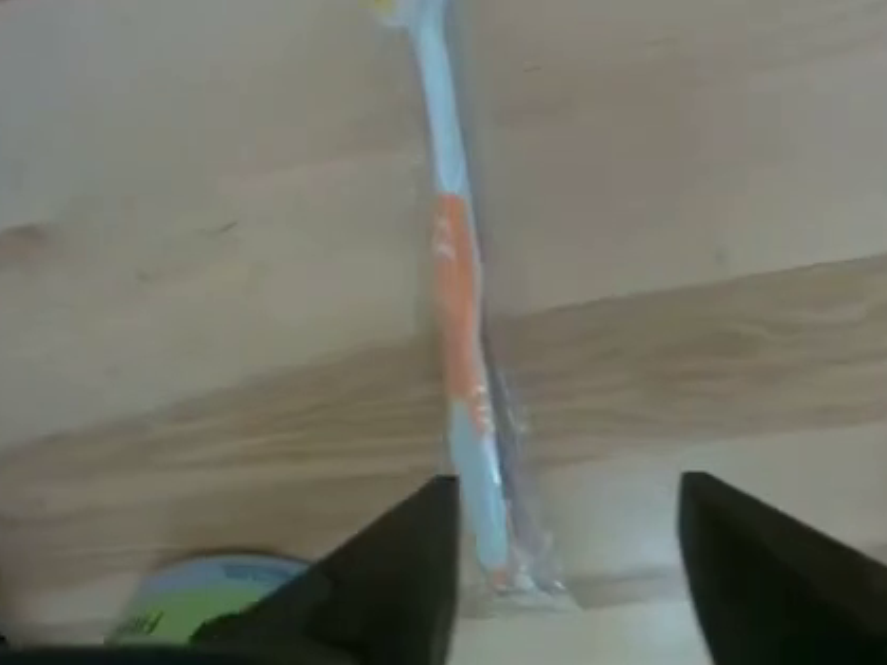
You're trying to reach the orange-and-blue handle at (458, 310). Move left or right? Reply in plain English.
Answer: Left, that's it.
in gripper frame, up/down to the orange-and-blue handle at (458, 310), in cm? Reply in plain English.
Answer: Looks like 1.5 cm up.
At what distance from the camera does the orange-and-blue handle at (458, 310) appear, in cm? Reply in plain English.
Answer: I'd say 16.5 cm.
